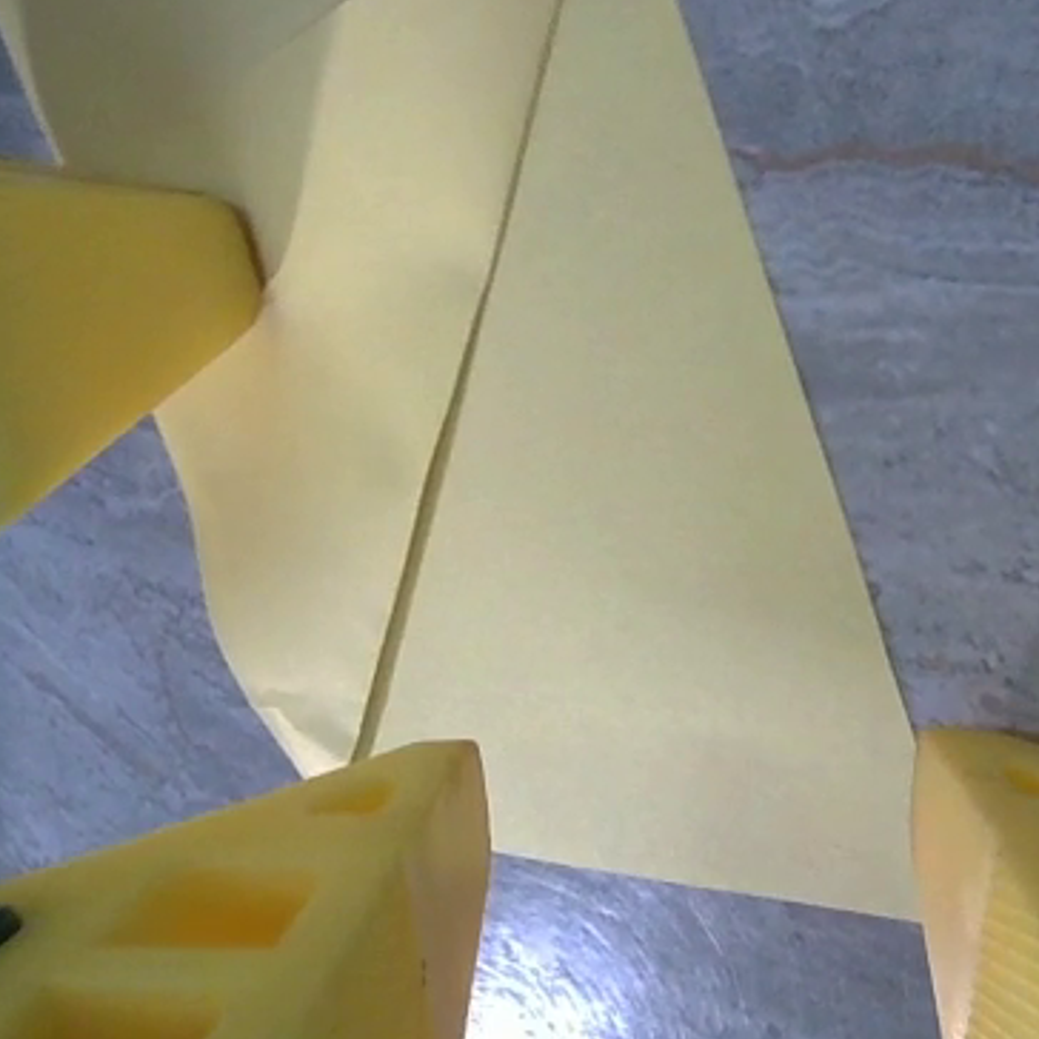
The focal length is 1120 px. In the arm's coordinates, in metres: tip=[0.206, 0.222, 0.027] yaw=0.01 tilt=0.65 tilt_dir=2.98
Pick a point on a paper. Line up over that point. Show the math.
Paper: pixel (523, 515)
Where the gripper would land: (790, 703)
Offset right in the image: about -0.032 m
Offset up in the image: about 0.010 m
Image right, in the arm's axes = (cos(yaw), sin(yaw)) = (cos(0.01), sin(0.01)) = (1.000, 0.010)
Image up, in the arm's axes = (-sin(yaw), cos(yaw)) = (-0.010, 1.000)
Move = offset right * image right + offset up * image up = -0.032 * (1.000, 0.010) + 0.010 * (-0.010, 1.000) = (-0.032, 0.010) m
Target = tip + move = (0.206, 0.222) + (-0.032, 0.010) = (0.174, 0.232) m
Length of the move = sqrt((-0.032)^2 + 0.010^2) = 0.034 m
Lined up before the move (within 0.02 m)? 0.034 >= 0.02, so no
